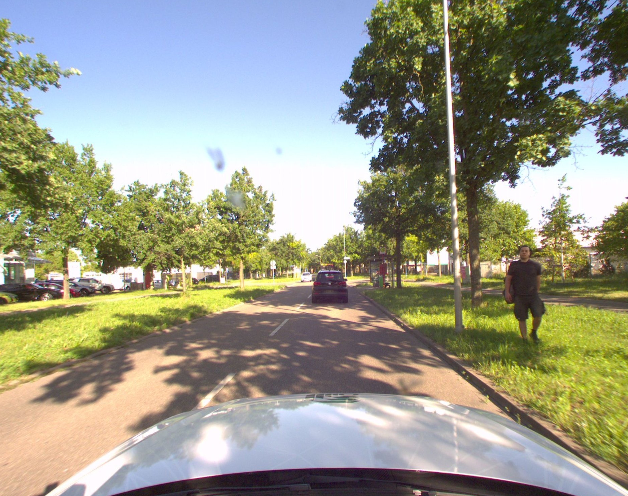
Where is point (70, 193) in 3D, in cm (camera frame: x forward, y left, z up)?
(960, 682, 147)

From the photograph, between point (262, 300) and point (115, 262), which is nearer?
point (262, 300)

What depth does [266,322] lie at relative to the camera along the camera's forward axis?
33.8ft

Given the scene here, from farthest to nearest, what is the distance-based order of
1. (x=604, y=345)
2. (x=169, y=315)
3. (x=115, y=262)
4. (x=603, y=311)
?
(x=115, y=262) → (x=169, y=315) → (x=603, y=311) → (x=604, y=345)

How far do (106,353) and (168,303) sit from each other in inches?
432

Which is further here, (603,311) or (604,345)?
(603,311)

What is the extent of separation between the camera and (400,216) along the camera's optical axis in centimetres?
2312

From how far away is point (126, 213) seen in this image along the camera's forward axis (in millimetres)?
24406

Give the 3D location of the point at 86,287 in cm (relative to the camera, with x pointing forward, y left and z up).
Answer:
(3262, 2214, -386)

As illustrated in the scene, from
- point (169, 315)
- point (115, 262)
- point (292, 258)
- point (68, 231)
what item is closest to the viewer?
point (169, 315)

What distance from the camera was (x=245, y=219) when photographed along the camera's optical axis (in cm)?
2785

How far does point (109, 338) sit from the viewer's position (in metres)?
8.43

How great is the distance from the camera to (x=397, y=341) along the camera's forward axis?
697 cm

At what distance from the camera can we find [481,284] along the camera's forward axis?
10061 mm

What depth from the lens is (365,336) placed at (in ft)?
24.7

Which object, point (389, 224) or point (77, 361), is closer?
point (77, 361)

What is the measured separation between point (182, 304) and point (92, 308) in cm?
385

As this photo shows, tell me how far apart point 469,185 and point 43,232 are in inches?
1037

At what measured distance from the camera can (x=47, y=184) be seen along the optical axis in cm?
921

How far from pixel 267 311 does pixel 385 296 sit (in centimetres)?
600

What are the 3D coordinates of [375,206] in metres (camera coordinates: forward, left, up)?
(20.57, -3.86, 2.54)

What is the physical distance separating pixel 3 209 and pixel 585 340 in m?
11.6

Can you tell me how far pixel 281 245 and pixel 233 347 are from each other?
5912 centimetres
